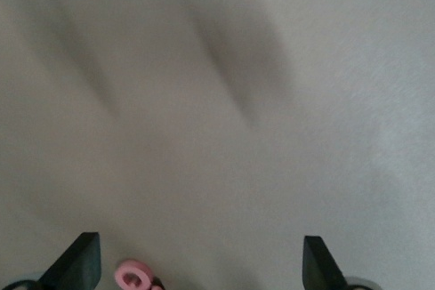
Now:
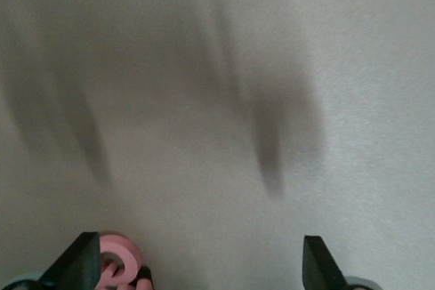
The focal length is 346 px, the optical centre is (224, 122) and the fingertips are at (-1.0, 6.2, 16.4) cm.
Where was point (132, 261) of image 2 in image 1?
[145, 276]
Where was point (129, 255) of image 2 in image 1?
[142, 273]
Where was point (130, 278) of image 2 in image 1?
[146, 287]
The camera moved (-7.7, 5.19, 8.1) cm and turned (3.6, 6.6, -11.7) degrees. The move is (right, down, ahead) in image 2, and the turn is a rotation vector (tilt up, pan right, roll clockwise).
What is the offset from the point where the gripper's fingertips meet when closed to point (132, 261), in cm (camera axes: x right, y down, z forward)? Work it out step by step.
In image 1: (145, 276)
Lens distortion: small
Corrected for the turn = (145, 276) rotated by (-3.6, -6.6, 11.7) degrees = (64, 284)
Disparity in x = 64 - 132 = -68 px
Pixels from centre = 64 - 224 = -160 px
Depth = (focal length * move right - pixels from centre * move ahead) / disparity = (346 * (-7.7) - (-160) * 8.1) / (-68) = (-2664.2 - (-1296)) / (-68) = -1368.2 / (-68) = 20.1 cm
Right of the camera = (x - centre x) * depth / focal length = (132 - 224) * 20.1 / 346 = -5.3 cm
Down from the camera = (y - centre y) * depth / focal length = (261 - 122) * 20.1 / 346 = 8.1 cm
From the fingertips = (right, down, depth) - fingertips = (-5.3, 8.1, 20.1) - (-1.0, 6.2, 16.4) = (-4.3, 1.9, 3.7) cm
Between the fingers? no
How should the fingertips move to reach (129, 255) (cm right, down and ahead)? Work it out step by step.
In image 1: (142, 273)
Lens distortion: small
Corrected for the turn = (142, 273) rotated by (-3.6, -6.6, 11.7) degrees = (62, 281)
Disparity in x = 62 - 129 = -67 px
Pixels from centre = 62 - 224 = -162 px
Depth = (focal length * move right - pixels from centre * move ahead) / disparity = (346 * (-7.7) - (-162) * 8.1) / (-67) = (-2664.2 - (-1312.2)) / (-67) = -1352 / (-67) = 20.2 cm
Right of the camera = (x - centre x) * depth / focal length = (129 - 224) * 20.2 / 346 = -5.5 cm
Down from the camera = (y - centre y) * depth / focal length = (255 - 122) * 20.2 / 346 = 7.8 cm
From the fingertips = (right, down, depth) - fingertips = (-5.5, 7.8, 20.2) - (-1.0, 6.2, 16.4) = (-4.5, 1.6, 3.8) cm
Between the fingers? no
